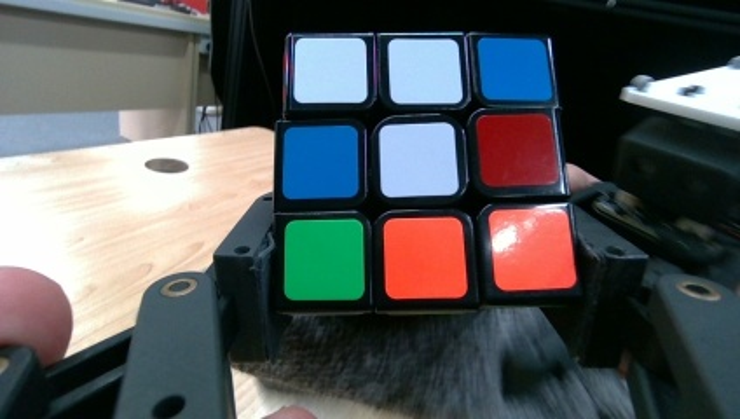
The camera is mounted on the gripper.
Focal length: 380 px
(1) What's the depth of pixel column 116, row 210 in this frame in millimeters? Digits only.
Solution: 356
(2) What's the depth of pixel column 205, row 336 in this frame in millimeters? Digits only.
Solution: 58
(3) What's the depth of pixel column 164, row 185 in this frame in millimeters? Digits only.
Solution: 421
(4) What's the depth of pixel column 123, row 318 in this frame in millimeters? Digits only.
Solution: 249
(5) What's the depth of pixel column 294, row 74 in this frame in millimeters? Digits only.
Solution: 82
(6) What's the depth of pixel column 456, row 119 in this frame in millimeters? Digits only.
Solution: 81
